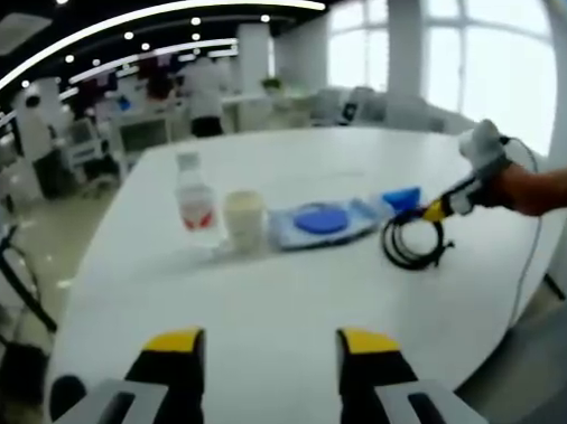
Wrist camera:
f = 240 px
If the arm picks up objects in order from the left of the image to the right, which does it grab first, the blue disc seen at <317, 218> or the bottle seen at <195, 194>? the bottle
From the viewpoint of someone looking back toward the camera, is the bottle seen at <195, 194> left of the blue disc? no
